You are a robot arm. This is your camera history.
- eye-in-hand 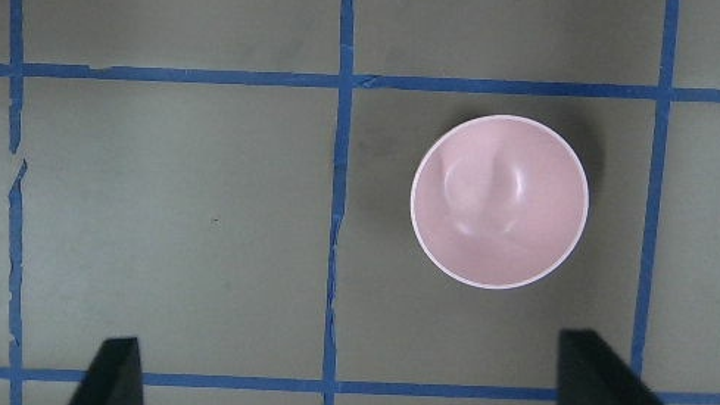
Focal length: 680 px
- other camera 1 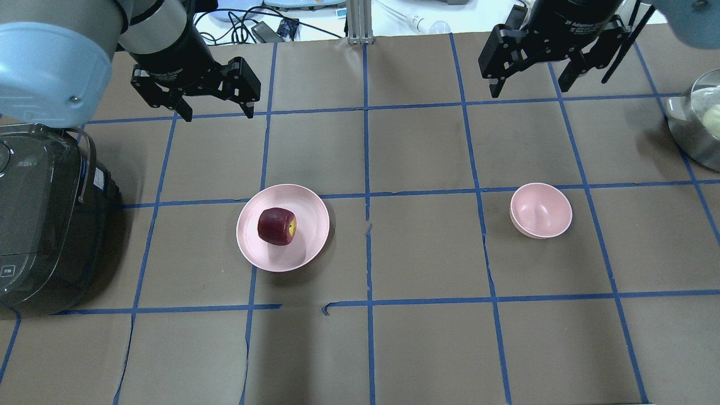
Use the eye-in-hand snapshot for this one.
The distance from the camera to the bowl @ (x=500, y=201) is 51.2cm.
